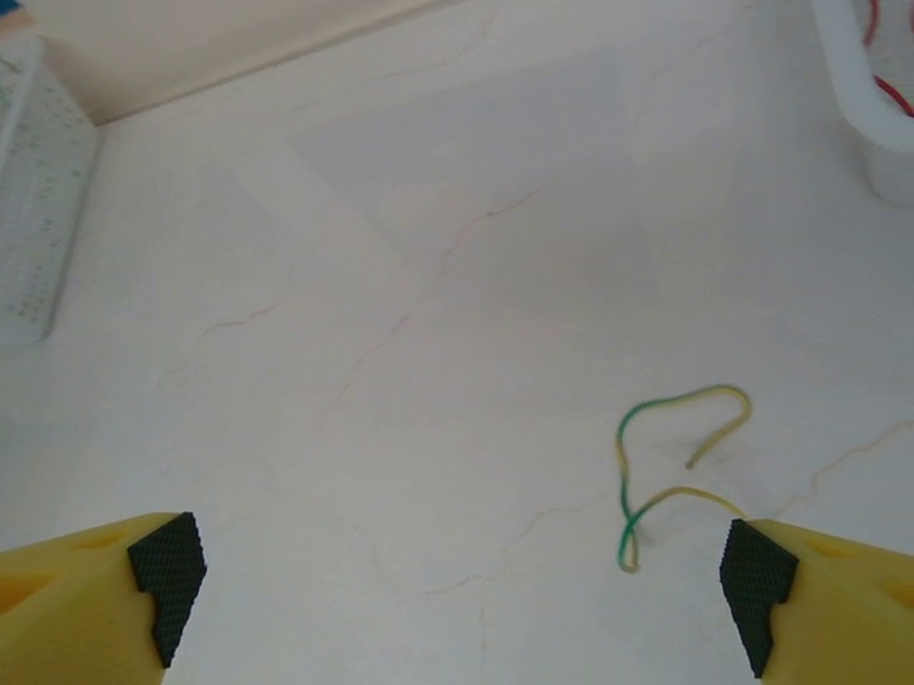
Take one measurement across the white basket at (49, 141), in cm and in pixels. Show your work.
Physical size ≈ 26.4 cm
Opposite edges: (49, 72), (49, 327)
Apparent size = 327 - 72 = 255 px
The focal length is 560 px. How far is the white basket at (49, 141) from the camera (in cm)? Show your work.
Depth = focal length * physical size / apparent size = 560 * 26.4 / 255 = 58.0 cm
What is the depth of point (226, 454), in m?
0.422
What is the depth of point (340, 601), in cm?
34.6
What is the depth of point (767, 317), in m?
0.307
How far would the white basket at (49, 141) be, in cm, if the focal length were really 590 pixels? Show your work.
Depth = focal length * physical size / apparent size = 590 * 26.4 / 255 = 61.1 cm
